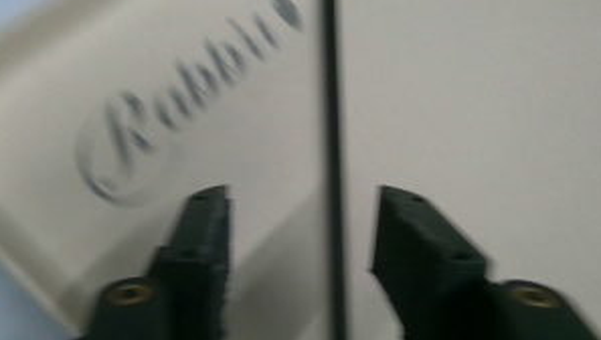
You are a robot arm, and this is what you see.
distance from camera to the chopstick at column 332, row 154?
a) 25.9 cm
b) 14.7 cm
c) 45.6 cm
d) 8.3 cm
b
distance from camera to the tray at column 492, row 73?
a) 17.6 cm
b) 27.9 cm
a
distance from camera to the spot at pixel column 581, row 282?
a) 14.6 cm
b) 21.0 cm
a
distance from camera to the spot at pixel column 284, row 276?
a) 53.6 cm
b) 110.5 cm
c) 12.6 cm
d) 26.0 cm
c
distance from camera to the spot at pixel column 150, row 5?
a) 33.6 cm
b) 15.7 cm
b
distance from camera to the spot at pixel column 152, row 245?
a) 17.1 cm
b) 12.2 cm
b
